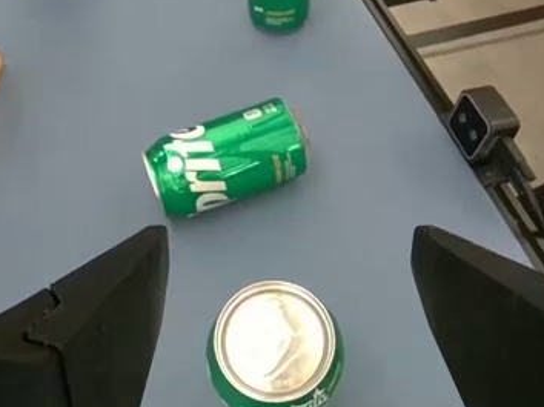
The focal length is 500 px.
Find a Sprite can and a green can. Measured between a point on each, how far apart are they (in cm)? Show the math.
Sprite can: at (275, 357), depth ≈ 22.2 cm
Green can: at (231, 157), depth ≈ 36.9 cm
Offset in the image plane ≈ 9.3 cm
Depth offset = 36.9 - 22.2 = 14.7 cm
Distance = √(offset in the image plane² + depth offset²) = √(9.3² + 14.7²) = 17.4 cm
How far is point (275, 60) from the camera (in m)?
0.523
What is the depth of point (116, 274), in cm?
7.9
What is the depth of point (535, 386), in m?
0.068
